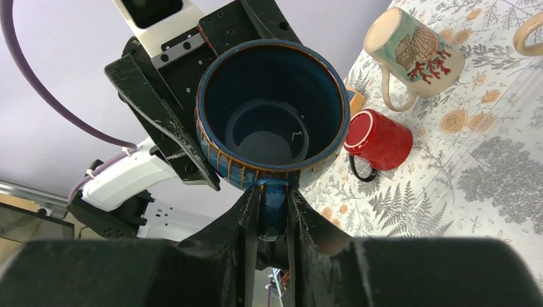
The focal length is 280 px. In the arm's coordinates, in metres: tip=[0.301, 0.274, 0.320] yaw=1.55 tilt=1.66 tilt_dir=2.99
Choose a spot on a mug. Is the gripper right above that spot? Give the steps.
Mug: pixel (413, 54)
Going straight down, the gripper lands at: (272, 190)
Error right in the image ≈ 0.076 m
Error up in the image ≈ 0.312 m
Image right, in the arm's axes = (cos(yaw), sin(yaw)) = (cos(1.55), sin(1.55)) = (0.021, 1.000)
Image up, in the arm's axes = (-sin(yaw), cos(yaw)) = (-1.000, 0.021)
Move = error right × image right + error up × image up = 0.076 × (0.021, 1.000) + 0.312 × (-1.000, 0.021) = (-0.310, 0.083) m
Target = tip + move = (0.301, 0.274) + (-0.310, 0.083) = (-0.009, 0.357) m
Length of the move = √((-0.310)² + 0.083²) = 0.321 m
Lined up (within 0.02 m)? 0.321 ≥ 0.02, so no
